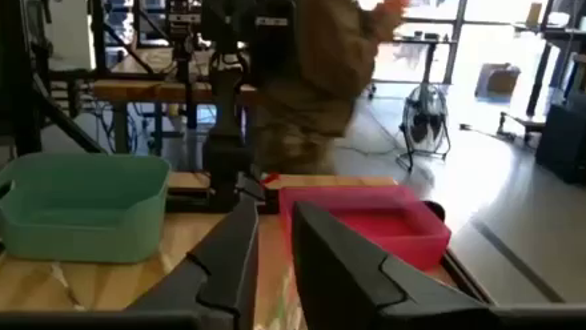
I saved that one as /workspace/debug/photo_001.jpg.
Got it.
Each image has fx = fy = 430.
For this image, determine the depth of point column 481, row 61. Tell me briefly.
It's about 435 cm away.
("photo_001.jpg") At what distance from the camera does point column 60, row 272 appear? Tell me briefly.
Looks like 62 cm.
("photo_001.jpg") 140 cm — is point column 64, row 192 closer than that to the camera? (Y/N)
Y
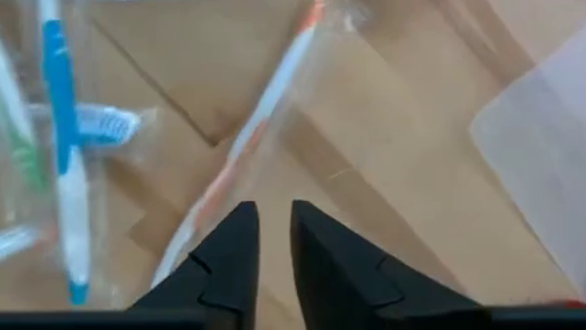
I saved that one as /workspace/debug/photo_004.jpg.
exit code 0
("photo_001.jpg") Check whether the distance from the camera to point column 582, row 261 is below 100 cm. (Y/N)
N
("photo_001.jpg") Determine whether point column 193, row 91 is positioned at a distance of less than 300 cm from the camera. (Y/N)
Y
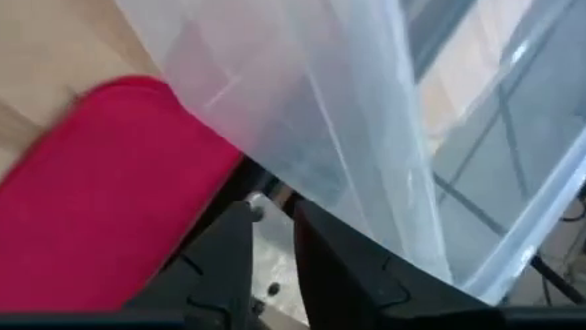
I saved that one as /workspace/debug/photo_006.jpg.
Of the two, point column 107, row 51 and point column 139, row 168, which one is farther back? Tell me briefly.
I'd go with point column 139, row 168.
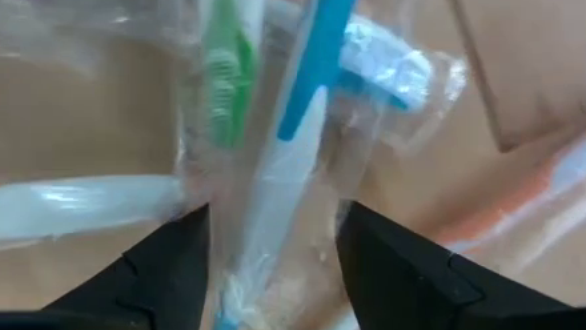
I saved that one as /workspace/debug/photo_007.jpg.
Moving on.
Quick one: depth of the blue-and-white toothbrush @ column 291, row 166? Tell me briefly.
9 cm from the camera.
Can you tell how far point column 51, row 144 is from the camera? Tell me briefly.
Approximately 10 cm.
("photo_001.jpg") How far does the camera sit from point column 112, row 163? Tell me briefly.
Roughly 73 cm.
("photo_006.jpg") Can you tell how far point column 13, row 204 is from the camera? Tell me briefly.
Its depth is about 17 cm.
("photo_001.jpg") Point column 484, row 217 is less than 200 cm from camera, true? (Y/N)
N
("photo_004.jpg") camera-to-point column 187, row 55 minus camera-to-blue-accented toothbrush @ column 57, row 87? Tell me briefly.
Point column 187, row 55 is farther by 3 cm.
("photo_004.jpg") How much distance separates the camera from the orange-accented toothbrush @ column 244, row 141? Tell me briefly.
Somewhere near 19 cm.
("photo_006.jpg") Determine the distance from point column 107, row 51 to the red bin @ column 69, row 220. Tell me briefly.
Around 8 cm, point to point.
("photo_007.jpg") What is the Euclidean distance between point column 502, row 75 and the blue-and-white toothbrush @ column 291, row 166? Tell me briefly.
6 cm
